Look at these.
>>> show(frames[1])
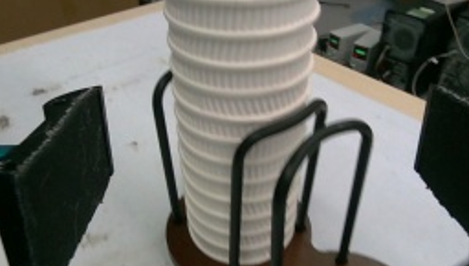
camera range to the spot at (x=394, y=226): 309 millimetres
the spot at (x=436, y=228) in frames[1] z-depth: 307 millimetres
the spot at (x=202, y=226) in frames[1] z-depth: 260 millimetres
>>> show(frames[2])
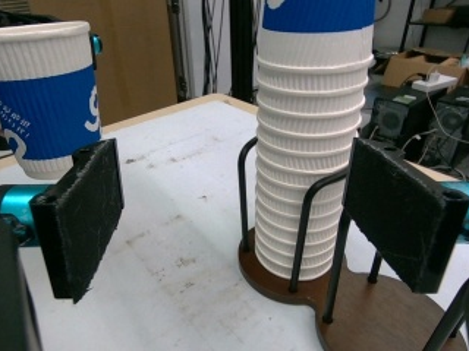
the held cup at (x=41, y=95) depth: 174 millimetres
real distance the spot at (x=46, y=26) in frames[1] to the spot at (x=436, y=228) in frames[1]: 1938 millimetres
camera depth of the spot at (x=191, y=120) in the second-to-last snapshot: 212 millimetres
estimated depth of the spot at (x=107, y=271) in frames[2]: 327 millimetres
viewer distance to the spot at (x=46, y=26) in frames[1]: 1844 millimetres
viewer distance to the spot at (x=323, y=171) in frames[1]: 359 millimetres
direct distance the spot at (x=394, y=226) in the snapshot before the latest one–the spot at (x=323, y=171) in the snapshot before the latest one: 77 millimetres
